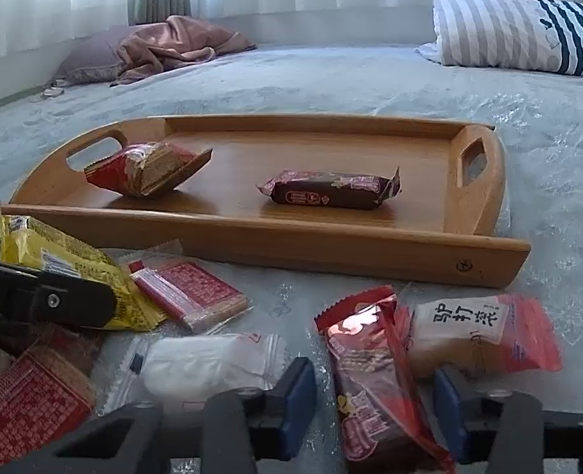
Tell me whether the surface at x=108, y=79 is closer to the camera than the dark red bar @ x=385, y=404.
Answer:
Nope
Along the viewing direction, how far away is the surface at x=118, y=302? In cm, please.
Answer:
Around 20.3 cm
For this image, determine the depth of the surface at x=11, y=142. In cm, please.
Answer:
Around 62.0 cm
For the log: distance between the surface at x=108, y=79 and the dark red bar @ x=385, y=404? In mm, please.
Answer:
Around 1344 mm
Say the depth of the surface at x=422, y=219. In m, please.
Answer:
Around 0.277 m
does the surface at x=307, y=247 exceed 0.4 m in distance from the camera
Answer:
Nope
